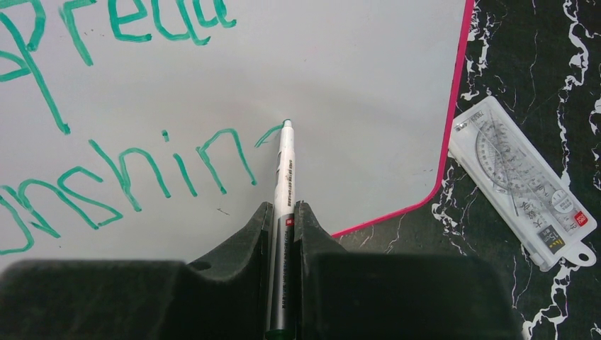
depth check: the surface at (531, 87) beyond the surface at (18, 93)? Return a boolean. true
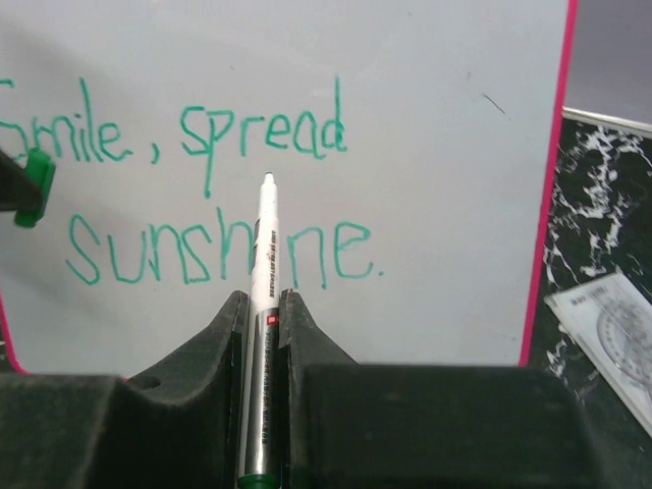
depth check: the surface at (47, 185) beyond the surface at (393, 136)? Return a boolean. false
